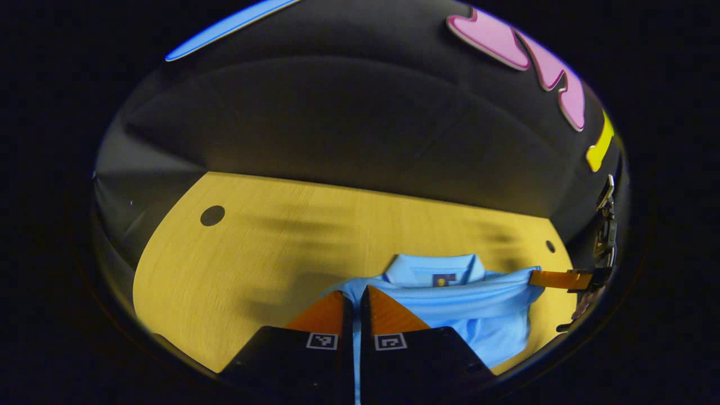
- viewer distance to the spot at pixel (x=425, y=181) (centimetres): 29.6
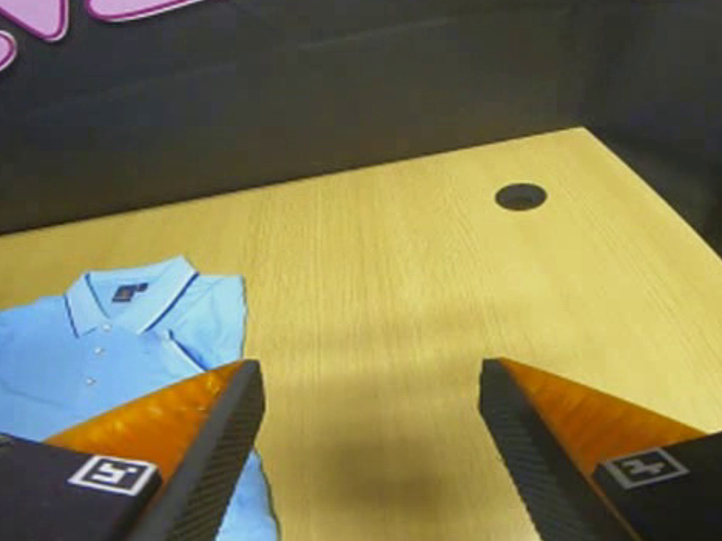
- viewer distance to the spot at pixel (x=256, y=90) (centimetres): 44.4
